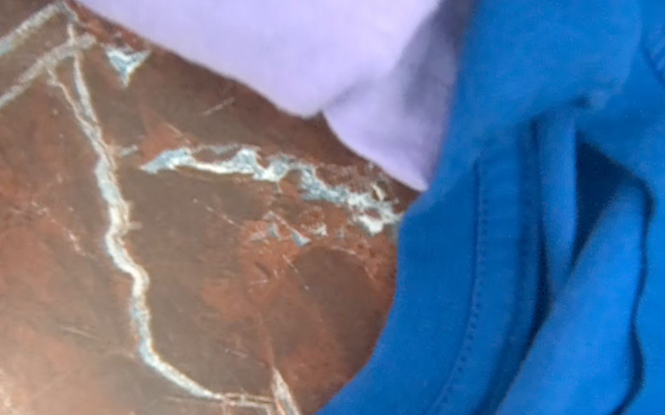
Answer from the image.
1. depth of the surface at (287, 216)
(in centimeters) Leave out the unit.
10.0
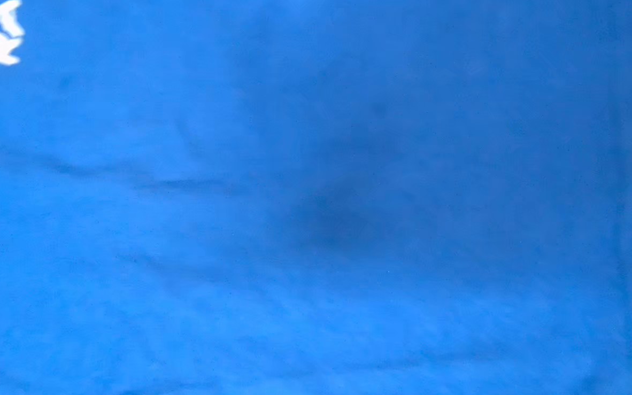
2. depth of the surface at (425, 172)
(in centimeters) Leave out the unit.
14.8
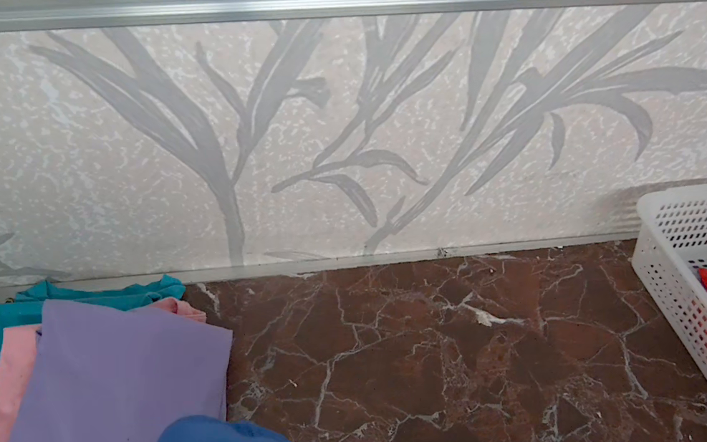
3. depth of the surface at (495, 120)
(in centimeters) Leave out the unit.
63.1
